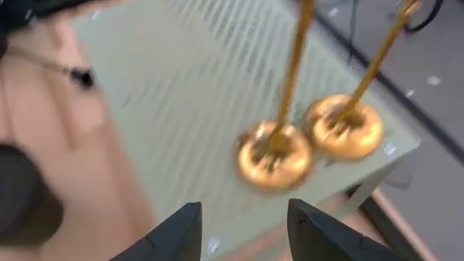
- Which edge of the brass candlestick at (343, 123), left or right as the camera sees it, should a person grab to hold it at the end farthest from the gripper?
= right
- Gust hitting the brass candlestick on its outward-facing side: would it move right or left in the photo?
= left
